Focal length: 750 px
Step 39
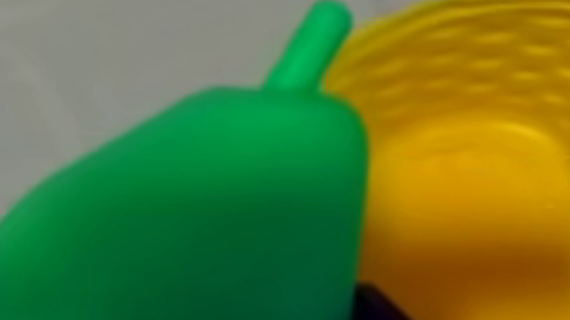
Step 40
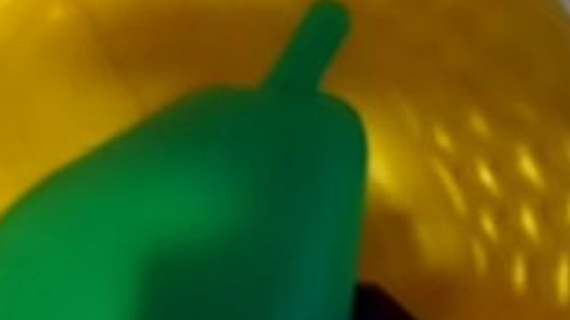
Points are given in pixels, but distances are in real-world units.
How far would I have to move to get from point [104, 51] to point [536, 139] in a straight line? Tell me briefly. ~5.6 in
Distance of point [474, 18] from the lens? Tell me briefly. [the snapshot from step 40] Looks like 6.8 in.
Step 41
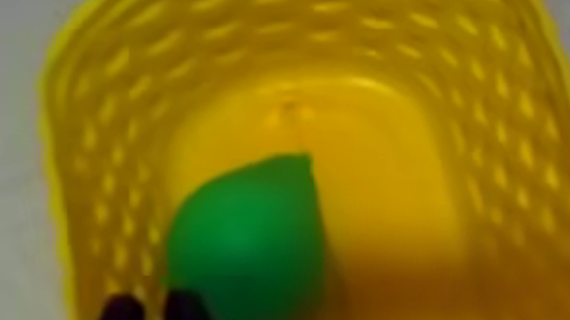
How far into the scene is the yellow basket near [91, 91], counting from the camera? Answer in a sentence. I'd estimate 10.9 in.
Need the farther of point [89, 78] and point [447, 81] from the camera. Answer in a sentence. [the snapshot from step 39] Point [89, 78] is more distant.
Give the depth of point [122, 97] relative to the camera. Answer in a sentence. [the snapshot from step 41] The depth is 11.8 in.
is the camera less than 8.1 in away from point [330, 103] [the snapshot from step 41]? No
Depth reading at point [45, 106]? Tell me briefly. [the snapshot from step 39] 16.8 in from the camera.
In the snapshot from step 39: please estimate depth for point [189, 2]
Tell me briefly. Looks like 17.2 in.
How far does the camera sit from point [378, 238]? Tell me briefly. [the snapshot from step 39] Estimated at 14.8 in.
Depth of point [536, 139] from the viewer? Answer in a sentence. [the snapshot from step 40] Its depth is about 6.7 in.
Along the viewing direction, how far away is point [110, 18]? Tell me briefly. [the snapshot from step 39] About 17.4 in from the camera.
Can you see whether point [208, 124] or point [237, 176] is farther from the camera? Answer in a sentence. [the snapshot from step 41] My answer is point [208, 124].
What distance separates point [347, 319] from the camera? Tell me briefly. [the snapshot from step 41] 12.6 in, roughly.
